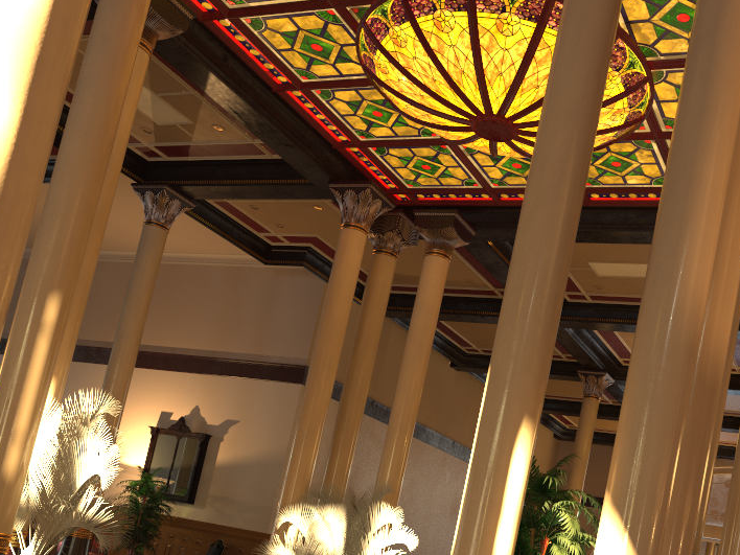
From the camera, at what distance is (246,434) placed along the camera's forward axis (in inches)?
649

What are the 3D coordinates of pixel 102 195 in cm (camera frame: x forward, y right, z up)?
(875, -234, 66)

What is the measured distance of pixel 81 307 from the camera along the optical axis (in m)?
8.51

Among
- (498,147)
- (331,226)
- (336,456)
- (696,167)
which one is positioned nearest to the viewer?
(696,167)

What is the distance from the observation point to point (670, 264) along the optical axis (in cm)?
480

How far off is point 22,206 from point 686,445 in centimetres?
410

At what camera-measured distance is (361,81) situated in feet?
34.3

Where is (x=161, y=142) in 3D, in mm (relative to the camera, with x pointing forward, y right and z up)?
(13464, -2796, 1728)

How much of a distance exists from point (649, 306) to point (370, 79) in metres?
5.98

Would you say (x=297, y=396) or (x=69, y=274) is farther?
(x=297, y=396)

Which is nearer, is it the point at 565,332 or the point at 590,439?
the point at 565,332

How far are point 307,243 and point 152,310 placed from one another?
4.32 metres

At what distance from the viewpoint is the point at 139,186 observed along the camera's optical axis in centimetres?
1423

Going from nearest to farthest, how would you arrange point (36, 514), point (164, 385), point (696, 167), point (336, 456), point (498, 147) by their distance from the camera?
point (696, 167) → point (36, 514) → point (498, 147) → point (336, 456) → point (164, 385)

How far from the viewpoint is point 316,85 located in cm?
1077

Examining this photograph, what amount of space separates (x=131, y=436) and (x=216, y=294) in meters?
3.14

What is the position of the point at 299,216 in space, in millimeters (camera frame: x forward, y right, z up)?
(14926, -1088, 888)

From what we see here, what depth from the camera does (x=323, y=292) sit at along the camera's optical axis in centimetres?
1679

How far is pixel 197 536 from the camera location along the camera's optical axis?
1618 centimetres

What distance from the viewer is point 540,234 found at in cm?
527

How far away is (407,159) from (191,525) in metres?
8.13

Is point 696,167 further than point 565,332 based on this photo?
No

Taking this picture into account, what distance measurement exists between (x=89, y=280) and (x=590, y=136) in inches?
194
